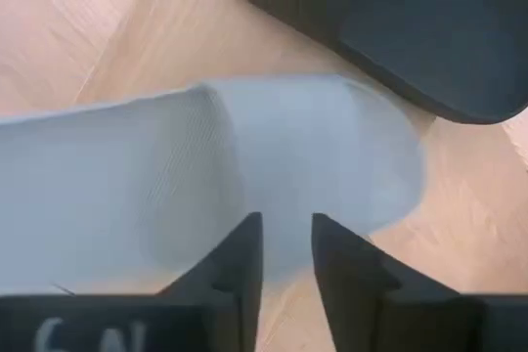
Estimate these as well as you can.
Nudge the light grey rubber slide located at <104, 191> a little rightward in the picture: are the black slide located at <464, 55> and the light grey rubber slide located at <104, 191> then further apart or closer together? closer together
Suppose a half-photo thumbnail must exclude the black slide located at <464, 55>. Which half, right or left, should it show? left
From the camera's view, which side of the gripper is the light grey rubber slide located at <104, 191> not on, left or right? right
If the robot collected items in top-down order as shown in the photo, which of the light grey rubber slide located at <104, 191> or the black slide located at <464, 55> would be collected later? the light grey rubber slide
